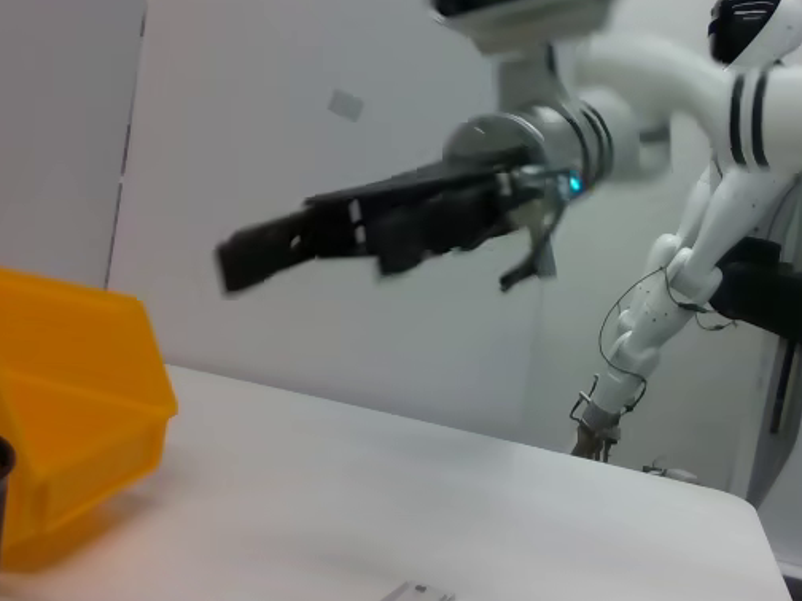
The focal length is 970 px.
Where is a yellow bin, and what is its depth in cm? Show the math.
Position in the image: (31, 383)
Edges: (55, 280), (55, 562)
Span in the image = 562 − 280 = 282 px
Real span ≈ 16.5 cm
Depth = focal length × real span ÷ span in the image = 970 × 16.5 ÷ 282 = 56.8 cm
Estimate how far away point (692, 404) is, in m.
2.62
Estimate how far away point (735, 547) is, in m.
0.69
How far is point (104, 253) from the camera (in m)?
0.90
